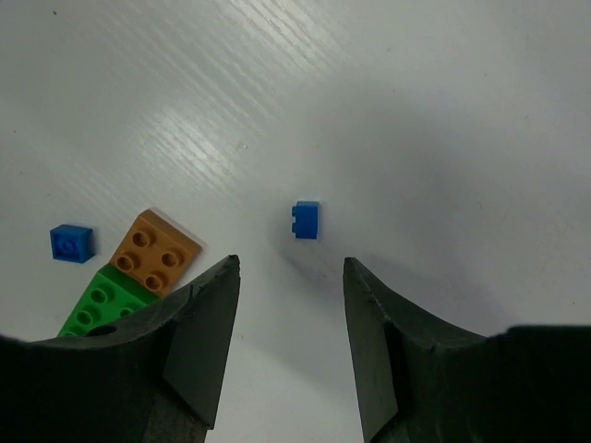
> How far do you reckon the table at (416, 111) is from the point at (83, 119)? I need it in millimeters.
146 mm.
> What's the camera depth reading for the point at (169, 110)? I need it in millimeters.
157 mm.
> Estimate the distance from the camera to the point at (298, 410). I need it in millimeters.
209 mm.
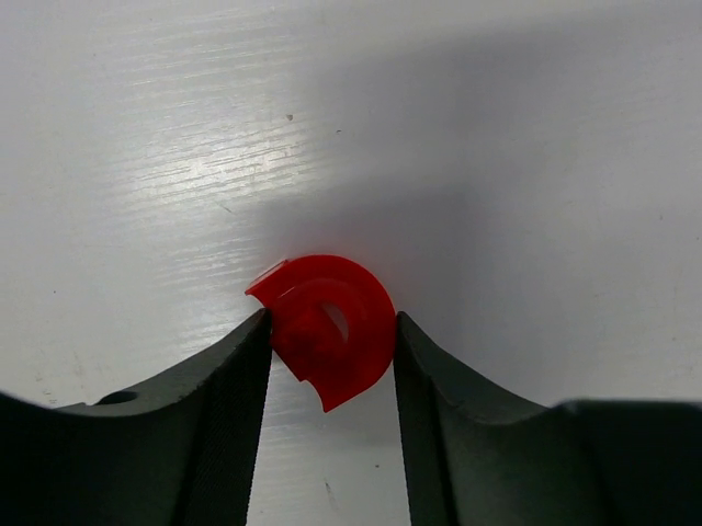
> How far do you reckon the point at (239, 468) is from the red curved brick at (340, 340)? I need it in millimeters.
50 mm.
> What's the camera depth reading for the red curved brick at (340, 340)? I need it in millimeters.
140 mm.
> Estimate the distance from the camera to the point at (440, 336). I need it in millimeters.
154 mm.
